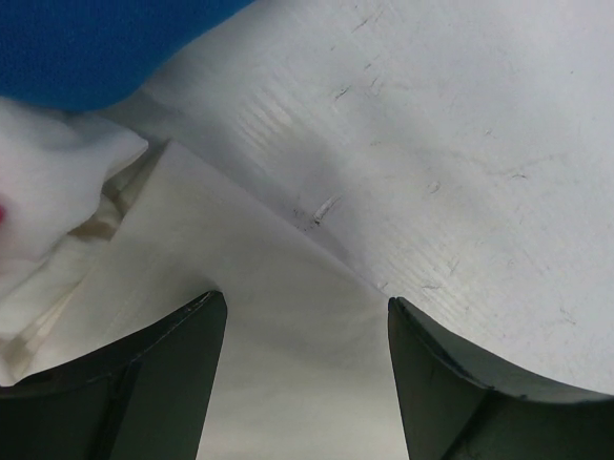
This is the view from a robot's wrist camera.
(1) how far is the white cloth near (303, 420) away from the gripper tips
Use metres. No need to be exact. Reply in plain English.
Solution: From the fingertips, the distance to the white cloth near (303, 420) comes to 0.06 metres.
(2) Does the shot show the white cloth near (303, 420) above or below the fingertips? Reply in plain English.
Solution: The white cloth near (303, 420) appears below the fingertips in the shot.
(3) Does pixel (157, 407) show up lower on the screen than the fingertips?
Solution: Yes.
